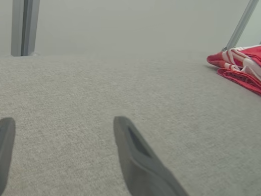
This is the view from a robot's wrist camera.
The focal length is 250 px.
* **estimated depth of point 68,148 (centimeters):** 18
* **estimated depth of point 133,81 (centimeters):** 32
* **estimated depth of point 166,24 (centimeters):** 92
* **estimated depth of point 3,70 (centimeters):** 27
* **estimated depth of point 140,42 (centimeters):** 88
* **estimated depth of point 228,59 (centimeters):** 44
